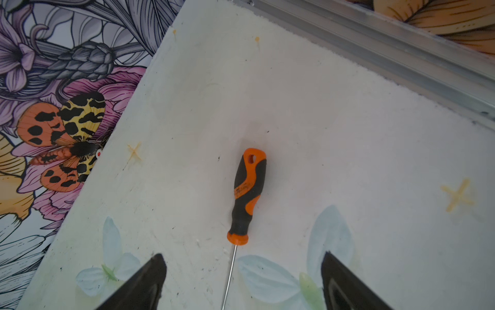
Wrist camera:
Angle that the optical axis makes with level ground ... 71 deg
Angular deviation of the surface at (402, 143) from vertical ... 90 deg
